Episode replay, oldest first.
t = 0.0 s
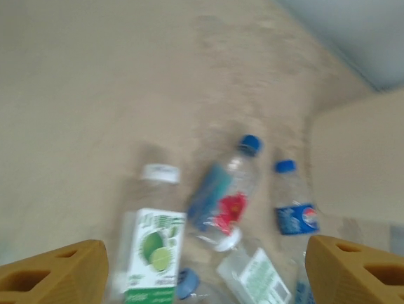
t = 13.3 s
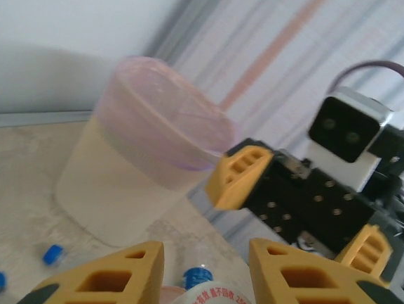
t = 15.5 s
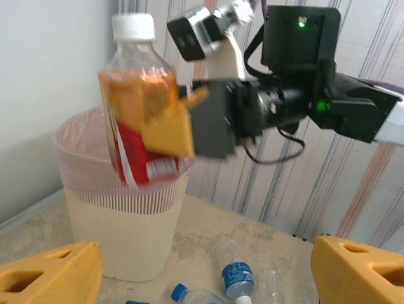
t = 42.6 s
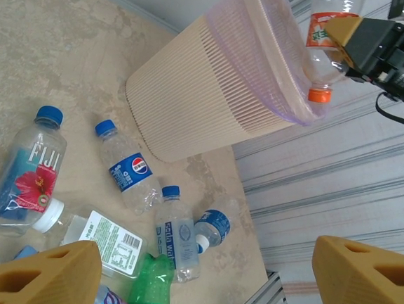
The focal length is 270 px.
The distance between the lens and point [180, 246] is 17.8 inches.
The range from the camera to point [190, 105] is 17.8 inches.
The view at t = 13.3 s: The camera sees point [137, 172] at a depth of 17.6 inches.
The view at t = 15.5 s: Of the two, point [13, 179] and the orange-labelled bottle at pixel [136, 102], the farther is point [13, 179].
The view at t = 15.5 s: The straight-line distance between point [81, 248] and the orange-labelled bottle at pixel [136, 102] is 5.4 inches.
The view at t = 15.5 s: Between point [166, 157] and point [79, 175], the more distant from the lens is point [79, 175].
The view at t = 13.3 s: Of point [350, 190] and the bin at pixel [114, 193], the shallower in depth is point [350, 190].
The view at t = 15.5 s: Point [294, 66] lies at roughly 10.7 inches from the camera.
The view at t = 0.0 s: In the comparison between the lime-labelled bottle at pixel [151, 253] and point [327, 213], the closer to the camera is the lime-labelled bottle at pixel [151, 253].
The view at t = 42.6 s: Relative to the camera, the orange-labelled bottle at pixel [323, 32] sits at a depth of 13.6 inches.
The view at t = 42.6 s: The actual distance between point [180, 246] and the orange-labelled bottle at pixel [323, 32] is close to 14.9 inches.
